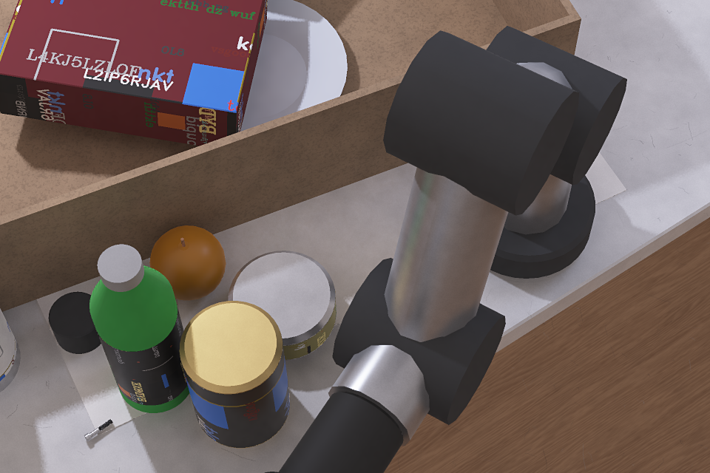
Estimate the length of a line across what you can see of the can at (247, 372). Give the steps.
True size ~ 7.1 cm
Opposite edges: (187, 382), (286, 366)
Size in pixels = sqrt((286 - 187)**2 + (382 - 366)**2) = 100 px
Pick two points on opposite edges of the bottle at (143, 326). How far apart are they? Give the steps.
True size ~ 5.9 cm
Opposite edges: (99, 340), (180, 316)
Size in pixels = sqrt((180 - 99)**2 + (340 - 316)**2) = 84 px
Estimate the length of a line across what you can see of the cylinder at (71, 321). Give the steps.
True size ~ 4.8 cm
Opposite edges: (66, 294), (79, 353)
Size in pixels = sqrt((79 - 66)**2 + (353 - 294)**2) = 60 px
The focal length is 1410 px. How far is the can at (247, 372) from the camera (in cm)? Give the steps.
Depth = focal length * true size / size in pixels = 1410 * 7.1 / 100 = 100.1 cm
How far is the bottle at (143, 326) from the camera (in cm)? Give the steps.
Depth = focal length * true size / size in pixels = 1410 * 5.9 / 84 = 99.0 cm
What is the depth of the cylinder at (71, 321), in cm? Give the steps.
Depth = focal length * true size / size in pixels = 1410 * 4.8 / 60 = 112.8 cm
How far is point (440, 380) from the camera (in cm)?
97.0
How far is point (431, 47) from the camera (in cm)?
87.7
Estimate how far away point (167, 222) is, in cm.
114.1
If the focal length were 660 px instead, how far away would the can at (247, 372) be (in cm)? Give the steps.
Depth = focal length * true size / size in pixels = 660 * 7.1 / 100 = 46.9 cm
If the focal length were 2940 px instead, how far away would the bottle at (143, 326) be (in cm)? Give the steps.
Depth = focal length * true size / size in pixels = 2940 * 5.9 / 84 = 206.5 cm
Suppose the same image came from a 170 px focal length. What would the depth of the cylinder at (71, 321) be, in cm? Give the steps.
Depth = focal length * true size / size in pixels = 170 * 4.8 / 60 = 13.6 cm
